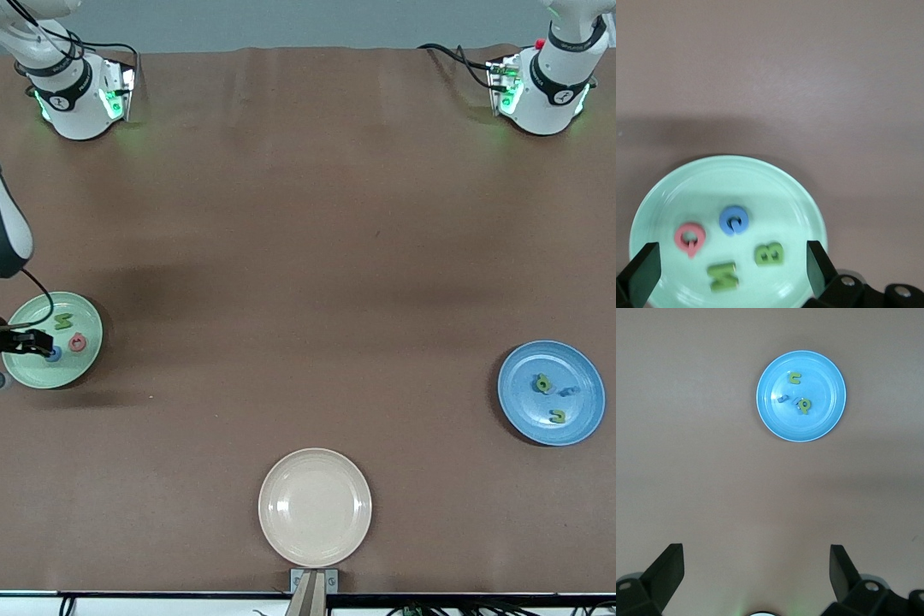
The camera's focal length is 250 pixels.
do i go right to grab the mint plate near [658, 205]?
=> No
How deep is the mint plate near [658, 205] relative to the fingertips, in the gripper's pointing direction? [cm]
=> 8.6
